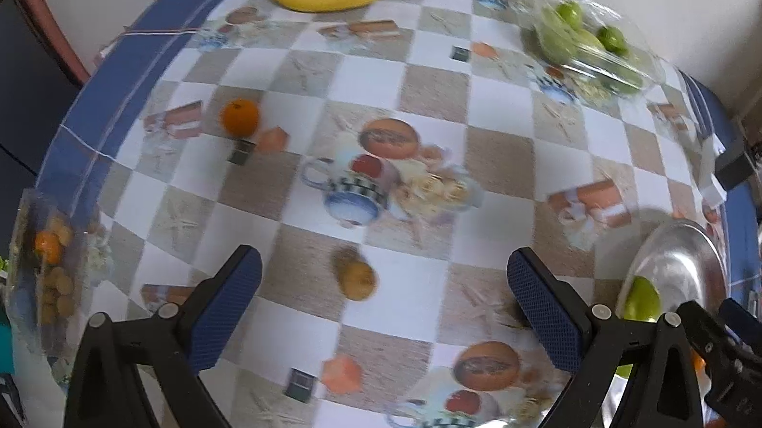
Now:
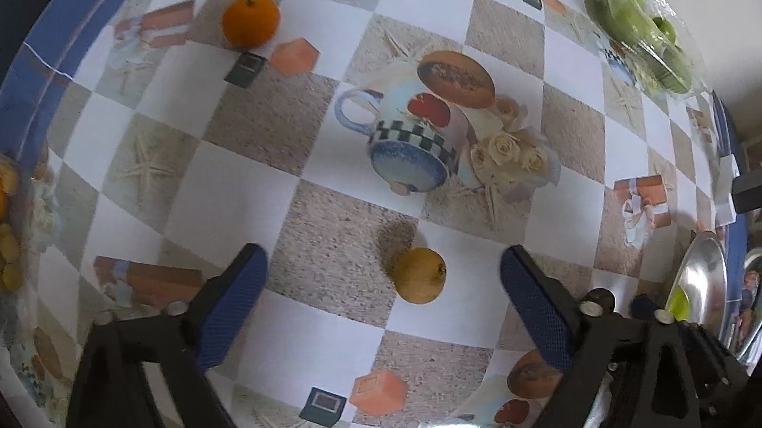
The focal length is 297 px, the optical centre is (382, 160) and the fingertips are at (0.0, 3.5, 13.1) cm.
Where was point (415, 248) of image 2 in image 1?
[352, 261]
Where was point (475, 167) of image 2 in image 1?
[402, 203]
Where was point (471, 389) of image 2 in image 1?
[416, 376]
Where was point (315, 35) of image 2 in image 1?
[286, 123]
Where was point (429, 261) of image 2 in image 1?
[359, 269]
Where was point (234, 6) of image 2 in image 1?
[229, 107]
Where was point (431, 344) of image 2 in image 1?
[378, 336]
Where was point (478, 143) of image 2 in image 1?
[404, 185]
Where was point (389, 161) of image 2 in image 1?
[338, 206]
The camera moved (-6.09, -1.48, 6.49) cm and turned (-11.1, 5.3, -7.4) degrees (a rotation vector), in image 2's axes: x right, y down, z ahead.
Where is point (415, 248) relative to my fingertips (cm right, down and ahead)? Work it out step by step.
In image 1: (352, 261)
Lens distortion: small
Corrected for the turn = (352, 261) rotated by (11.1, -5.3, 7.4) degrees = (317, 195)
Shift in x = 317 − 415 = -98 px
Pixels from centre = 317 − 382 = -65 px
Depth = (focal length × move right − pixels from centre × move ahead) ÷ shift = (297 × (-6.09) − (-65) × 6.49) ÷ (-98) = (-1808.73 − (-421.85)) ÷ (-98) = -1386.88 ÷ (-98) = 14.2 cm
Right of the camera ≈ 1.6 cm
Down from the camera ≈ 4.4 cm
Offset = (right, down, depth) − fingertips = (1.6, 4.4, 14.2) − (0.0, 3.5, 13.1) = (1.6, 0.9, 1.1) cm
Would closing now pinch that exact spot? maybe
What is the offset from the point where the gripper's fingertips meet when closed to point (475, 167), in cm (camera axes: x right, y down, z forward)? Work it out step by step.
In image 1: (402, 203)
Lens distortion: small
Corrected for the turn = (402, 203) rotated by (11.1, -5.3, 7.4) degrees = (372, 146)
Shift in x = 372 − 475 = -103 px
Pixels from centre = 372 − 382 = -10 px
Depth = (focal length × move right − pixels from centre × move ahead) ÷ shift = (297 × (-6.09) − (-10) × 6.49) ÷ (-103) = (-1808.73 − (-64.9)) ÷ (-103) = -1743.83 ÷ (-103) = 16.9 cm
Right of the camera ≈ 5.5 cm
Down from the camera ≈ 0.5 cm
Offset = (right, down, depth) − fingertips = (5.5, 0.5, 16.9) − (0.0, 3.5, 13.1) = (5.5, -3.0, 3.8) cm
Would closing now pinch that exact spot? no
